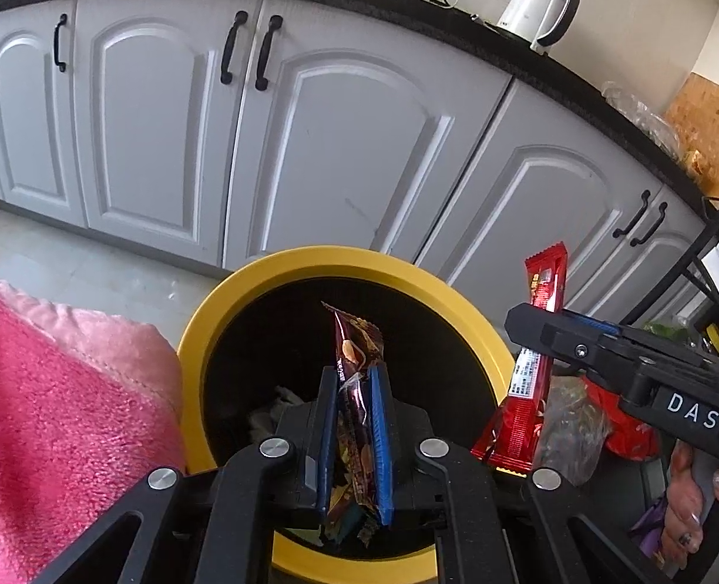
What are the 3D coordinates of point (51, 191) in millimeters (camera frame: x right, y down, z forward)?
(-793, -263, 654)

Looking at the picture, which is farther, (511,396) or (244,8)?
(244,8)

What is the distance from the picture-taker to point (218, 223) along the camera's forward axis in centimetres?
70.6

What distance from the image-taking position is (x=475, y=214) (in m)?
0.634

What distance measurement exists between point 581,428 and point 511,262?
0.461m

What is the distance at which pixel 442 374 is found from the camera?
34.7 centimetres

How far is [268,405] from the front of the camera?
1.293 ft

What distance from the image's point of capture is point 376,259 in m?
0.333

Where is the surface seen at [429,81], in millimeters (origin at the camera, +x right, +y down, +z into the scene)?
(107, -316, 473)

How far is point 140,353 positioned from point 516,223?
0.649 metres

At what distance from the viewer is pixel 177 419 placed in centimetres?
15.7

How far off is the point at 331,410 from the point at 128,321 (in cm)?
13.7

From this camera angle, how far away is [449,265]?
727mm

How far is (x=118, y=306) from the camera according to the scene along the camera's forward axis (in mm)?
749

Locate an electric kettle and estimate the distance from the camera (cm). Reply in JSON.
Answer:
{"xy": [540, 14], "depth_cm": 59.7}

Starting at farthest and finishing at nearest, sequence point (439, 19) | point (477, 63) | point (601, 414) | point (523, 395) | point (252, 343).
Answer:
point (601, 414) > point (477, 63) > point (439, 19) > point (252, 343) > point (523, 395)

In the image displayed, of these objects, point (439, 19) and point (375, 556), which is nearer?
point (375, 556)

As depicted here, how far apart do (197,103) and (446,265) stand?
0.572 m
